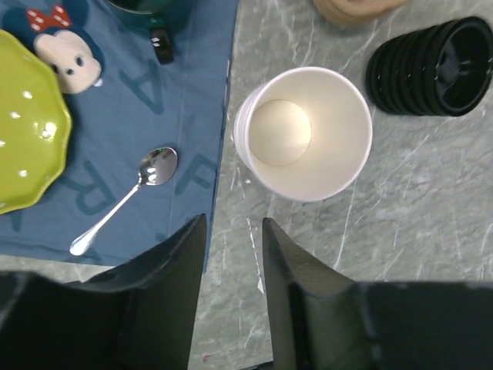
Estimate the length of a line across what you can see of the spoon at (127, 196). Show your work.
Real size ≈ 17.6 cm
Edge pixels: (71, 253), (174, 150)
Size in pixels = sqrt((174 - 71)^2 + (253 - 150)^2) = 146 px
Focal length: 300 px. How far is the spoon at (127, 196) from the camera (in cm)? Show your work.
Depth = focal length * real size / size in pixels = 300 * 17.6 / 146 = 36.2 cm
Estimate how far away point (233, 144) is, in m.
0.363
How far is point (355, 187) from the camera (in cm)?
39.2
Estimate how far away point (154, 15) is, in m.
0.258
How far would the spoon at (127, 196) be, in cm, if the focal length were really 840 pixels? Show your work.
Depth = focal length * real size / size in pixels = 840 * 17.6 / 146 = 101.3 cm
